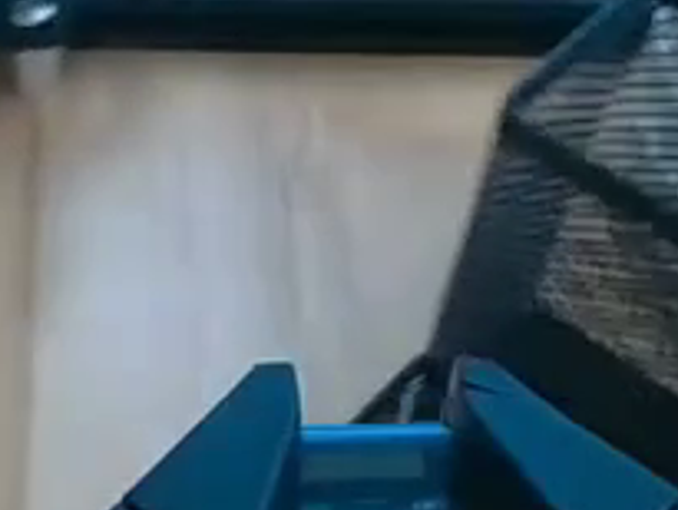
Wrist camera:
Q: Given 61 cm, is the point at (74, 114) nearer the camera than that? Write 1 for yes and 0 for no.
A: 1
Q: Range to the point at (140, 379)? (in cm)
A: 23.8 cm
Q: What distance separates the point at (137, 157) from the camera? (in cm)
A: 28.2 cm
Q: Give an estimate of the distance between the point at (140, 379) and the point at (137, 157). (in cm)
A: 7.0 cm
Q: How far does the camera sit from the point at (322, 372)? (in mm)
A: 246 mm
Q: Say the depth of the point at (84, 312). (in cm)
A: 24.8 cm
